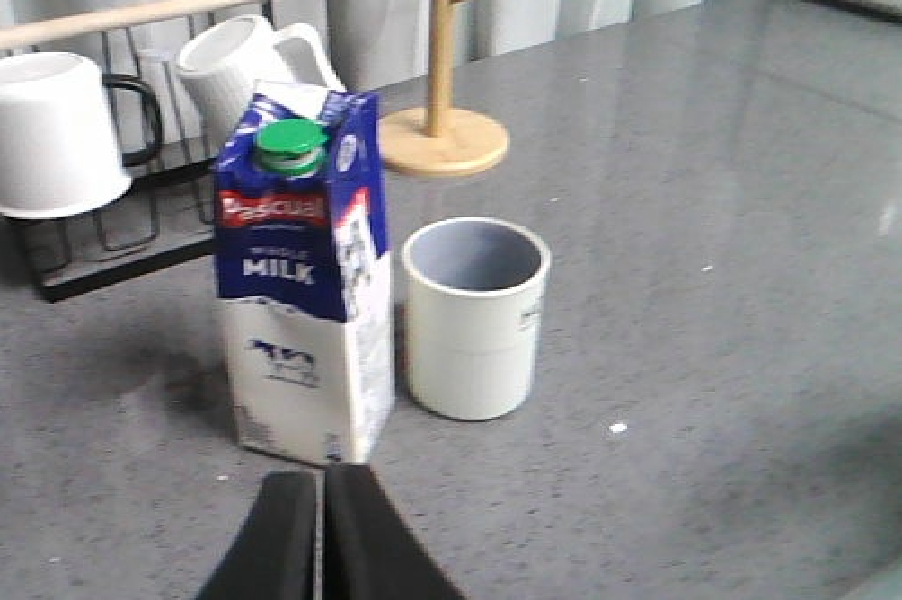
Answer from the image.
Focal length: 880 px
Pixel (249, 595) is 12 in above the table.
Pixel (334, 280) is 5 in above the table.
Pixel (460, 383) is 1 in above the table.
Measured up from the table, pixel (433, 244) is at 3 in.
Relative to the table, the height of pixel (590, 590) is 0 in.
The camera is 14 in above the table.
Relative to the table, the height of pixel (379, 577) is 11 in.
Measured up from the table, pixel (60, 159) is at 4 in.
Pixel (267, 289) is 4 in above the table.
